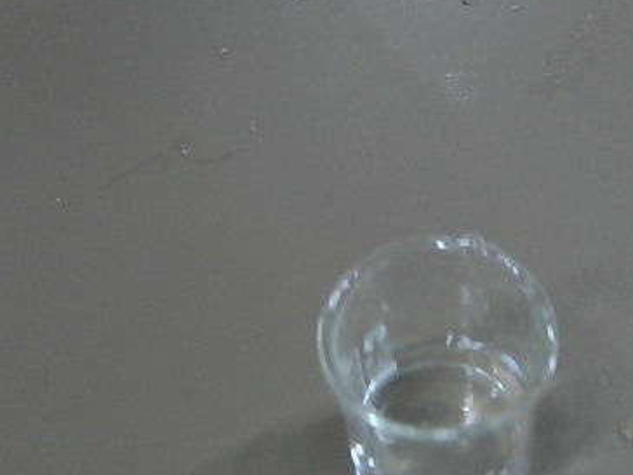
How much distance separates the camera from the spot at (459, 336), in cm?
The camera is 23.4 cm from the spot at (459, 336).
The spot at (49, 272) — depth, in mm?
Looks like 271 mm.
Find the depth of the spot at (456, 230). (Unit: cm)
Close to 25.8 cm.
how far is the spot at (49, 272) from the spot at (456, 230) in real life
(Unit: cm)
It comes to 13.4 cm.
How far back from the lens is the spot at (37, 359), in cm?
I'd estimate 25.1 cm.
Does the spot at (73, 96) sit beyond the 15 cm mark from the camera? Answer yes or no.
Yes
